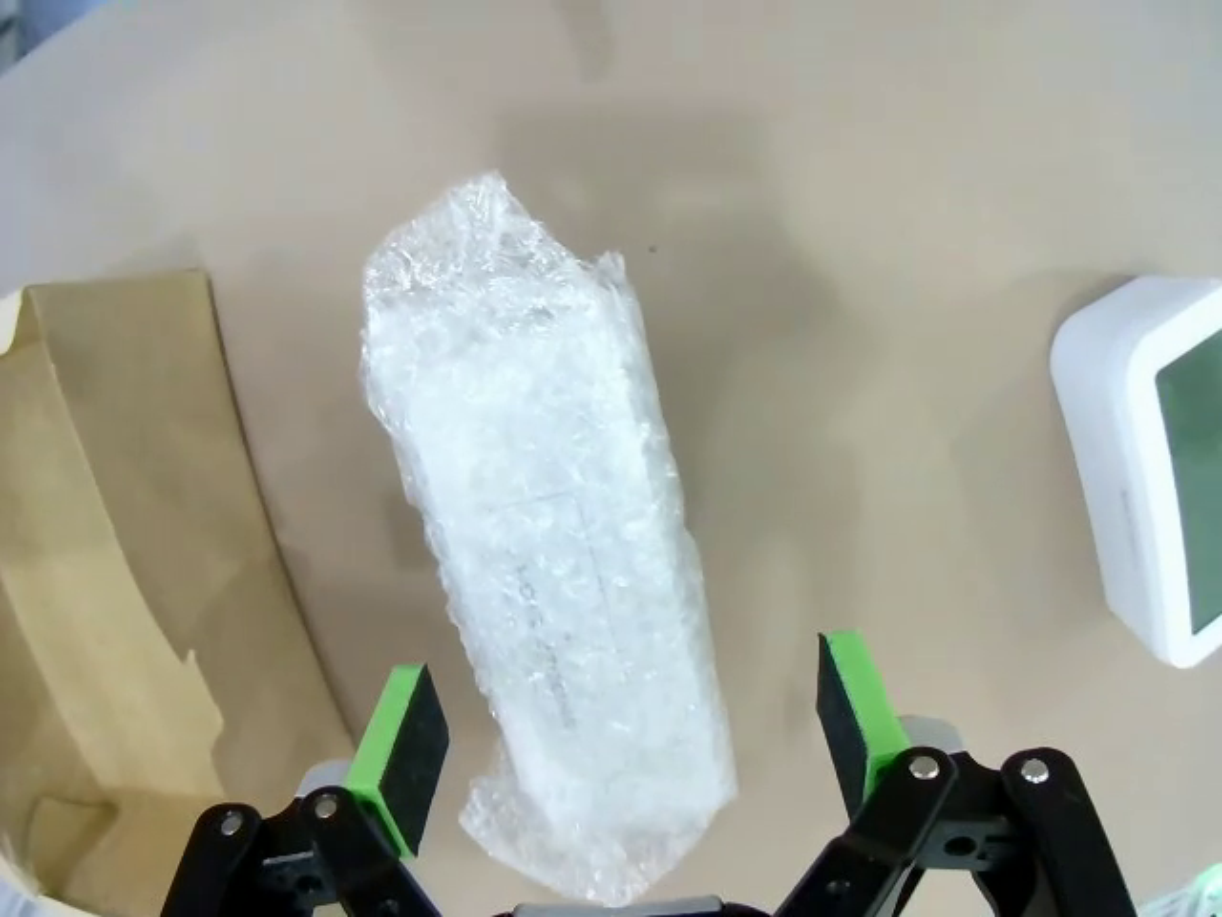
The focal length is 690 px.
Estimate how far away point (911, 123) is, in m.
0.190
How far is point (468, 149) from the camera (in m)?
0.197
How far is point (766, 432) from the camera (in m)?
0.220
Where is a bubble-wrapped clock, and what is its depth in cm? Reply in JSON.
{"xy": [545, 612], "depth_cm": 15.1}
